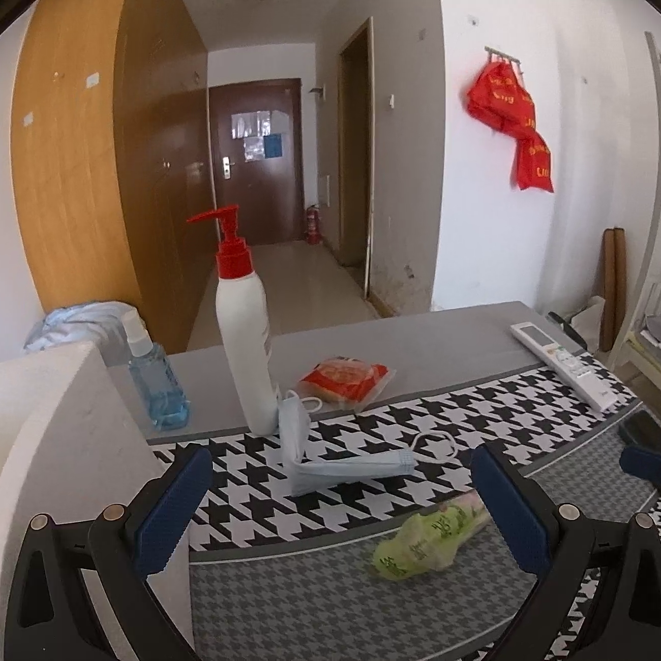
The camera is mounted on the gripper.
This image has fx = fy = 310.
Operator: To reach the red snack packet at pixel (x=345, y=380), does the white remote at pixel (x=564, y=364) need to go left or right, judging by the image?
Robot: Left.
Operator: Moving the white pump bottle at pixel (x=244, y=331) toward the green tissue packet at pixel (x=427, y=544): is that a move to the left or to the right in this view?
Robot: Right.
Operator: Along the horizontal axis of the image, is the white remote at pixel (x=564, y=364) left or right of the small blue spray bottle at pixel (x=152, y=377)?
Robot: Right.
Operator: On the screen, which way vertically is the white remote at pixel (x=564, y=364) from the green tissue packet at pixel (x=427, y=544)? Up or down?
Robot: Up.
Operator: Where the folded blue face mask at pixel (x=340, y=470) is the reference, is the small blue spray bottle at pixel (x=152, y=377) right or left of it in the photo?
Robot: Left.
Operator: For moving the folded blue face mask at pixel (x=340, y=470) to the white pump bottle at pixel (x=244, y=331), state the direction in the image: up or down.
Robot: Up.
